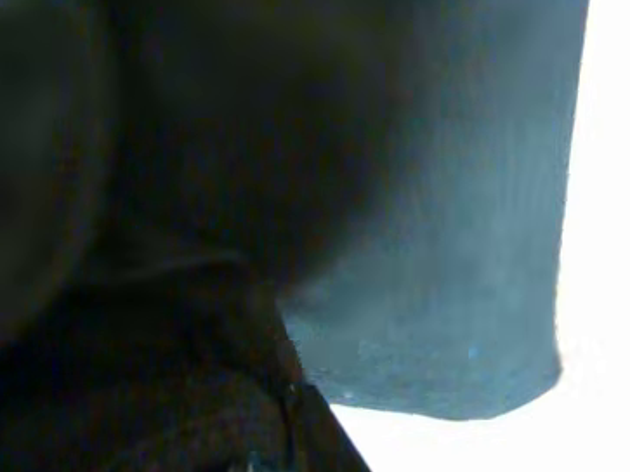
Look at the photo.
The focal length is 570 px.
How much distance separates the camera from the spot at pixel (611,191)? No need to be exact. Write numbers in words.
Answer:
fourteen centimetres
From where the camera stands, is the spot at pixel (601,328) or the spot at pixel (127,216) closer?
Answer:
the spot at pixel (127,216)
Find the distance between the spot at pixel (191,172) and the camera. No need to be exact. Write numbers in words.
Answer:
twelve centimetres
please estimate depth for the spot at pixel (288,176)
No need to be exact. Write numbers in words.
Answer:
thirteen centimetres
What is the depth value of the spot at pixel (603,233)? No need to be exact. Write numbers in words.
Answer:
fourteen centimetres
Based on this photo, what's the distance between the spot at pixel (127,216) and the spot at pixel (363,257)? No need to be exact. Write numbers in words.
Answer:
six centimetres
